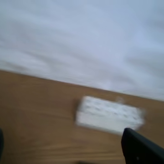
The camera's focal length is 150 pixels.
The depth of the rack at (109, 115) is 0.434 m.
